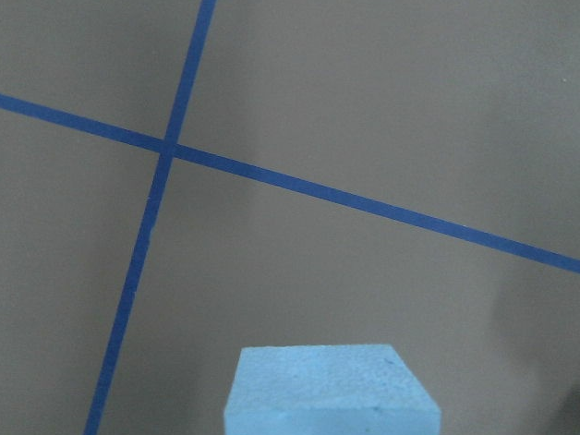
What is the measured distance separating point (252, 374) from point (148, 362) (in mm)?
242

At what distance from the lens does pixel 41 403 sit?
32.7 centimetres

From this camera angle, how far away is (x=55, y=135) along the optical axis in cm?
31.4

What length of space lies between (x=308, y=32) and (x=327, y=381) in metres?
0.267

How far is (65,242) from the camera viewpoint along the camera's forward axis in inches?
12.56

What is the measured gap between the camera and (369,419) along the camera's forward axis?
0.097m

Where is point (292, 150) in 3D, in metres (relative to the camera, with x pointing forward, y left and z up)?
(0.316, -0.002, 0.050)

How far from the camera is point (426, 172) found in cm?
31.9

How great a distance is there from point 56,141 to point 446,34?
0.967 feet

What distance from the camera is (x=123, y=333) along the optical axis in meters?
0.324

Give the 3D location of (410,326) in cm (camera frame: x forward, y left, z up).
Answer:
(32.7, -9.2, -8.3)

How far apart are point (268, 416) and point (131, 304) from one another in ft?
0.832

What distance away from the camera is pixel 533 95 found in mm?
316

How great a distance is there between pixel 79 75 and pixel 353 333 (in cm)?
27.8

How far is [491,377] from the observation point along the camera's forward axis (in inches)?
13.04

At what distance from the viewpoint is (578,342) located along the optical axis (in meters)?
0.331

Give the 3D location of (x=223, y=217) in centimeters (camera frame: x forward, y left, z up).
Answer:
(31.9, 4.9, 0.0)

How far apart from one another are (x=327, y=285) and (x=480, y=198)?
0.133 meters
